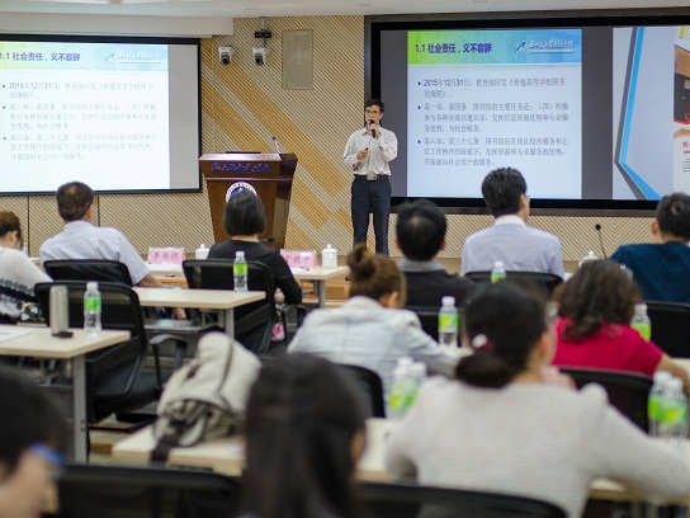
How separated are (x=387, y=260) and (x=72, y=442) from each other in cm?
162

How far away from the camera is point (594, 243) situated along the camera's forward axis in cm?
1145

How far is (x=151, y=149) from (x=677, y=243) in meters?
8.42

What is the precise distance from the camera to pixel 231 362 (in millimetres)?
2582

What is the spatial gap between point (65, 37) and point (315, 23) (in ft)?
8.69

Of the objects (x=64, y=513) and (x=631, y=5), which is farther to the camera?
(x=631, y=5)

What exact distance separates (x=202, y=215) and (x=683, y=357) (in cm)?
894

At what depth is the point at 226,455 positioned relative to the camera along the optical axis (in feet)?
8.62

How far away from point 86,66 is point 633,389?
975 centimetres

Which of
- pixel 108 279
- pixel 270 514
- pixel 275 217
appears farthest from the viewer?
pixel 275 217

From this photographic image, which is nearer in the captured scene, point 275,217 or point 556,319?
point 556,319

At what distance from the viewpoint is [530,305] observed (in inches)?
87.8

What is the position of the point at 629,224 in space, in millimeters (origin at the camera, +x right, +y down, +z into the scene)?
(2929, -359, 11348)

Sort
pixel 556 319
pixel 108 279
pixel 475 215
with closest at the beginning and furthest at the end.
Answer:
pixel 556 319
pixel 108 279
pixel 475 215

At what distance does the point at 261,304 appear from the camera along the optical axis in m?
5.70

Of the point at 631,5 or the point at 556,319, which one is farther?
the point at 631,5

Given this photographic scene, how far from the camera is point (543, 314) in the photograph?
7.40ft

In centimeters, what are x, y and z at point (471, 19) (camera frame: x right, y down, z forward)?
(129, -244, 1128)

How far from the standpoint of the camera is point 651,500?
88.6 inches

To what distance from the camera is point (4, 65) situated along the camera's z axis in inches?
457

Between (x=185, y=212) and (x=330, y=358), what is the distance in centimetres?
942

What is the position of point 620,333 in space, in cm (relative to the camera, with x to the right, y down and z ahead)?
(80, 21, 319)

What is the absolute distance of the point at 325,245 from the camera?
483 inches
